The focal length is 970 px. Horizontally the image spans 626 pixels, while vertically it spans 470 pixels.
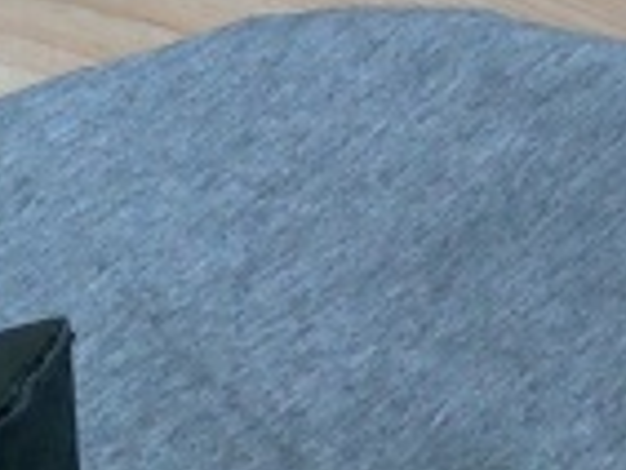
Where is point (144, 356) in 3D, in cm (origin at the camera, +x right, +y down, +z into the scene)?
(-2.5, 1.8, 14.0)

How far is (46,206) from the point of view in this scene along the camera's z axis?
15.0 centimetres

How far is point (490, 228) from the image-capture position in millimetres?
150

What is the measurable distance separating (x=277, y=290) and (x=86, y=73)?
0.165 feet

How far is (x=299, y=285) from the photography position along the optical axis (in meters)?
0.145

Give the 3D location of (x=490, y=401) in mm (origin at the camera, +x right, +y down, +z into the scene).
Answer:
(25, 24, 137)

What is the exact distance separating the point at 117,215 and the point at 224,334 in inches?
1.03

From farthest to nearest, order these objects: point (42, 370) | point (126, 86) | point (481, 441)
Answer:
point (126, 86)
point (481, 441)
point (42, 370)

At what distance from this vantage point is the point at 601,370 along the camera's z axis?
0.460 ft

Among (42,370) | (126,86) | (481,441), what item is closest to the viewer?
(42,370)

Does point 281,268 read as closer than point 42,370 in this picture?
No

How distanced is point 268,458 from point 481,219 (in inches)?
1.97

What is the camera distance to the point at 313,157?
15.5 centimetres

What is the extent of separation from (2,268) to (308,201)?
0.048 meters

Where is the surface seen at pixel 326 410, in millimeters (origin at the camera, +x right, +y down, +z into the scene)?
(2, 25, 136)

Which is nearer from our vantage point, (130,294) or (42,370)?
(42,370)

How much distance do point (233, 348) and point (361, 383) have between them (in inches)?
0.77

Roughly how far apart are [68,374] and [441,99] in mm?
87

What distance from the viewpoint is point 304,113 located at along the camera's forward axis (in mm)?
159

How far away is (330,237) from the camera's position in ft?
0.490

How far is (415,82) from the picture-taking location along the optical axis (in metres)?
0.161

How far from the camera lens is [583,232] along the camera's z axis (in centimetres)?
15.0
